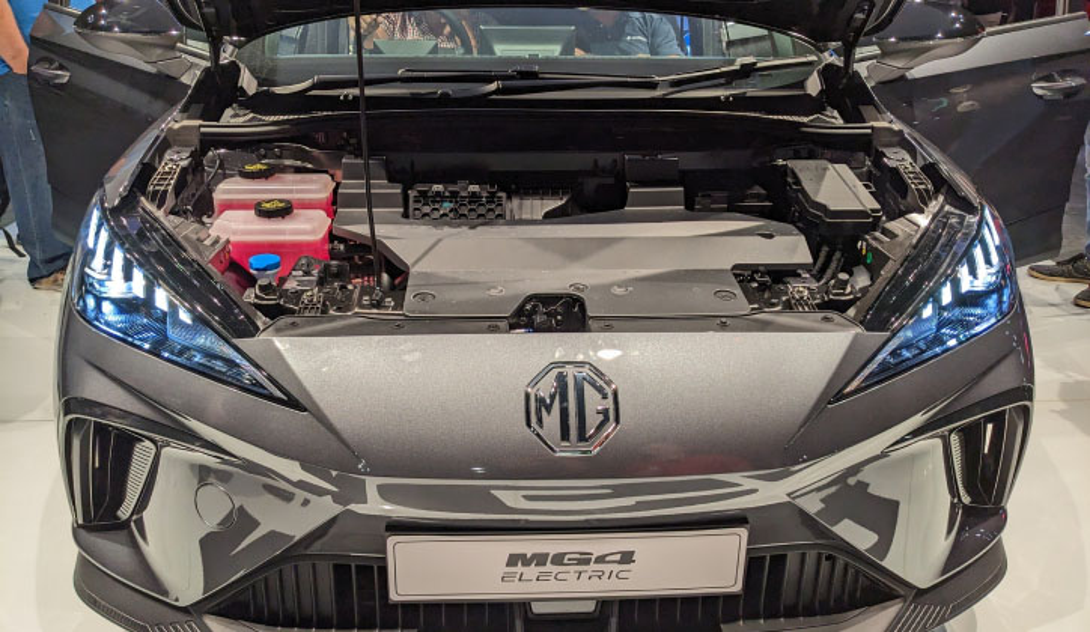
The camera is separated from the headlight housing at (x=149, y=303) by 2.2 m.
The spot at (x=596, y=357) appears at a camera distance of 2.2 m.
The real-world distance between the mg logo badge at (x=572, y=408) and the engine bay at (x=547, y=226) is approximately 0.6 m.
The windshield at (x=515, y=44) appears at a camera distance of 3.4 m.
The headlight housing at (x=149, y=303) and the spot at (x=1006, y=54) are 2.1 m apart.
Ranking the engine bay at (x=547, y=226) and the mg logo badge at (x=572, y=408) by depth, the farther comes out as the engine bay.
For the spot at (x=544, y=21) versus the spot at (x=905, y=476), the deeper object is the spot at (x=544, y=21).
